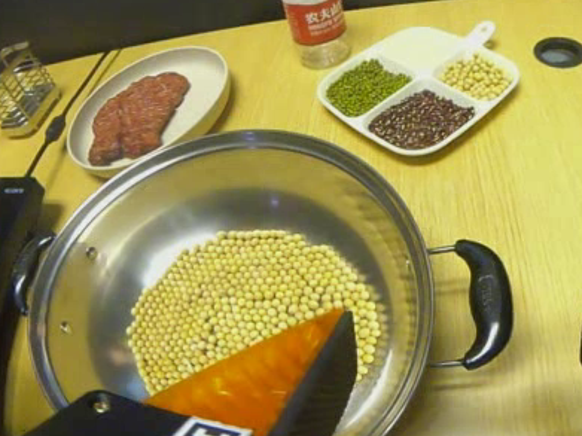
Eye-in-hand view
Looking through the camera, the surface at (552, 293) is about 0.25 metres away.
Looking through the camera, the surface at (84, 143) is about 0.53 metres away.
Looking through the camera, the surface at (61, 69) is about 0.72 metres away.
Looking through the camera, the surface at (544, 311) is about 0.25 metres away.
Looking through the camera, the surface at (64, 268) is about 0.33 metres away.
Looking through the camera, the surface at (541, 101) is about 0.35 metres away.
